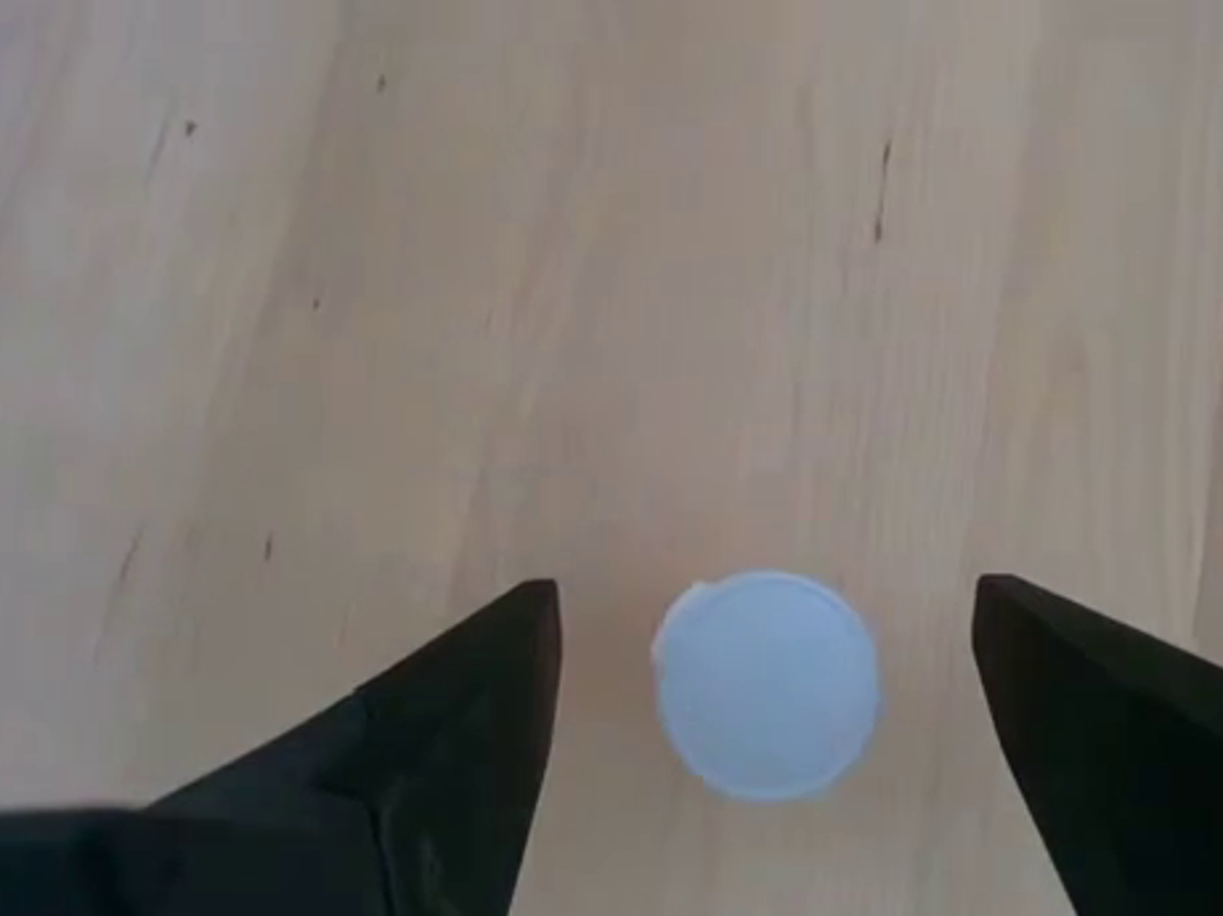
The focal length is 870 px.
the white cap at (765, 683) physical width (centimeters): 2.6
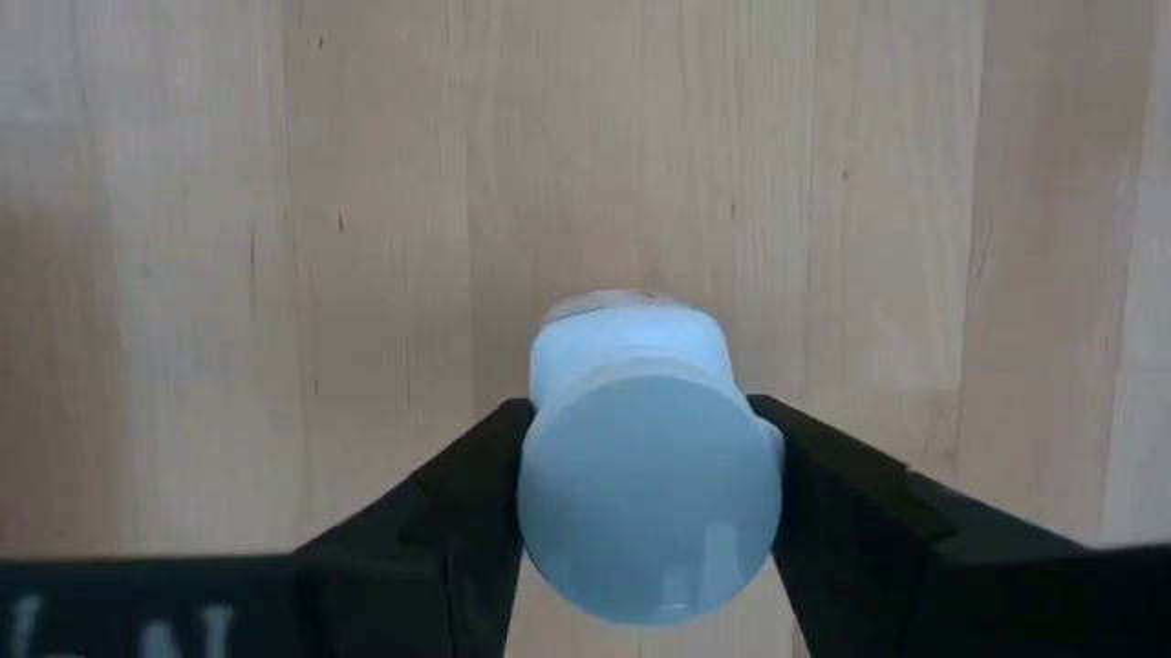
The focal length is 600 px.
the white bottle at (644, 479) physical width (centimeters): 3.8
